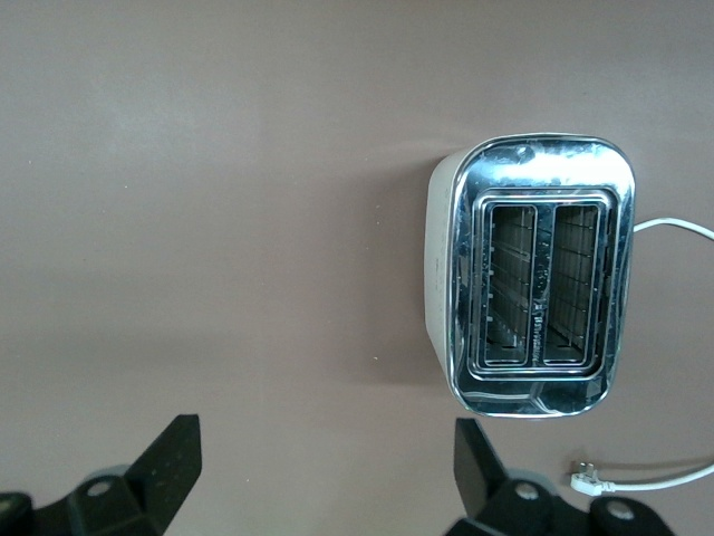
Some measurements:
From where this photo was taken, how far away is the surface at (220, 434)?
Around 59.1cm

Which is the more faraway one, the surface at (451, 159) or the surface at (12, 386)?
The surface at (12, 386)

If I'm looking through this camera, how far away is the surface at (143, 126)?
Around 51.8cm

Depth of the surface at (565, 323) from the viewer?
Around 40.8cm

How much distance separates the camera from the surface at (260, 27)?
Around 49.8cm

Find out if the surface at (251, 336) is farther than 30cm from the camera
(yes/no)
Yes

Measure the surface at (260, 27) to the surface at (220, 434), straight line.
Around 52.3cm

